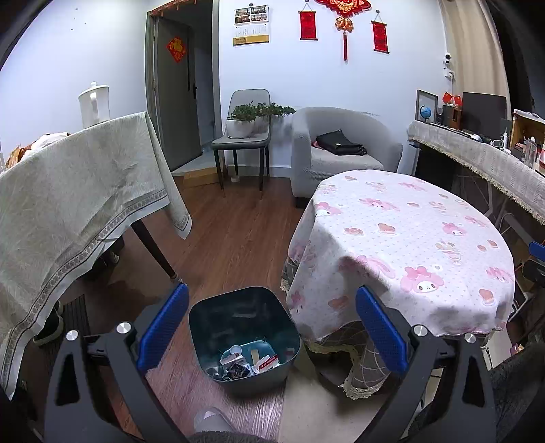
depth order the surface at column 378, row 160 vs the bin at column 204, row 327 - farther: surface at column 378, row 160
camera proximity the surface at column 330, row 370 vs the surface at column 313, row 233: surface at column 313, row 233
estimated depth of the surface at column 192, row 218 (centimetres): 134
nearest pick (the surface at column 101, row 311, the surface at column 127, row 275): surface at column 101, row 311
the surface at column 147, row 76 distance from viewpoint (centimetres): 149
